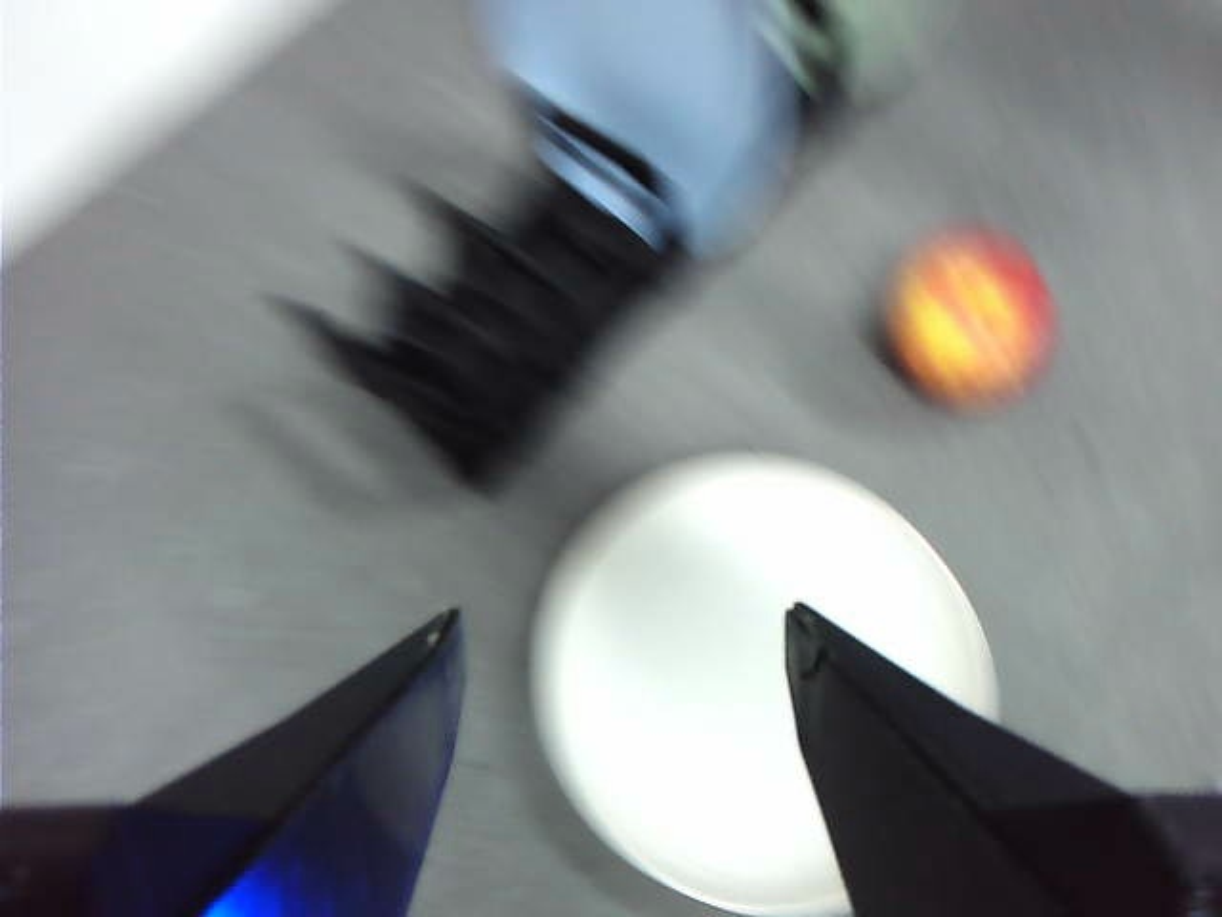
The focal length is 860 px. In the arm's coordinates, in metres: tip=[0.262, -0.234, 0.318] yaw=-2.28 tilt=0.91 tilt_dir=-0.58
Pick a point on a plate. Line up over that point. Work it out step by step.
Plate: pixel (764, 669)
Going straight down, the gripper lands at: (736, 862)
Offset right in the picture: about 0.019 m
Offset up in the picture: about 0.085 m
Picture right, in the arm's axes = (cos(yaw), sin(yaw)) = (cos(-2.28), sin(-2.28)) = (-0.651, -0.759)
Picture up, in the arm's axes = (-sin(yaw), cos(yaw)) = (0.759, -0.651)
Move = offset right * picture right + offset up * picture up = 0.019 * (-0.651, -0.759) + 0.085 * (0.759, -0.651) = (0.052, -0.070) m
Goal = tip + move = (0.262, -0.234) + (0.052, -0.070) = (0.314, -0.304) m
Distance to move = sqrt(0.052^2 + (-0.070)^2) = 0.087 m
Lined up before moving (within 0.02 m)? 0.087 >= 0.02, so no
